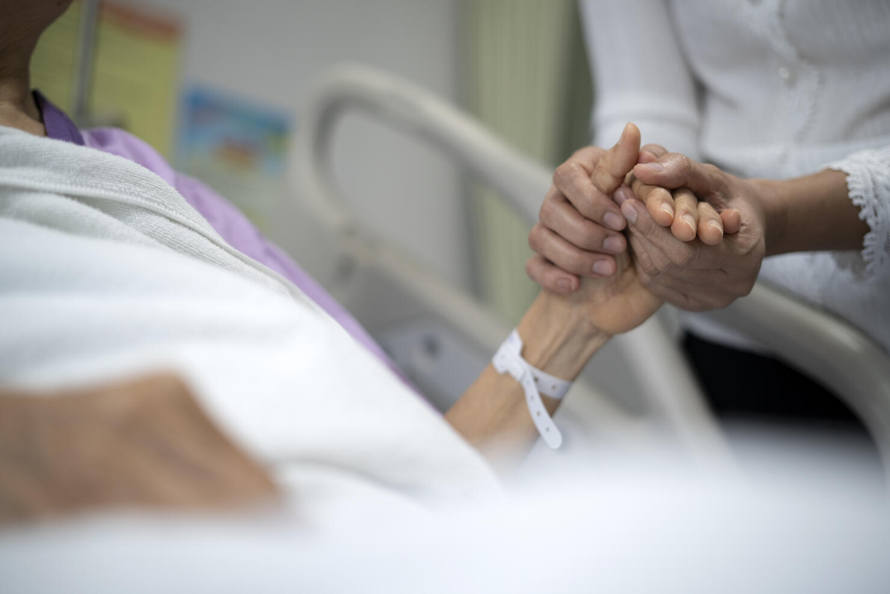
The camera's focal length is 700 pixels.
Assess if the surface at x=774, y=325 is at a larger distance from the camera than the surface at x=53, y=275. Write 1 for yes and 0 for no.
1
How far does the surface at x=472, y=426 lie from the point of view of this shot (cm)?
55
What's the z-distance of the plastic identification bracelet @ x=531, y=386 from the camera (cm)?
53
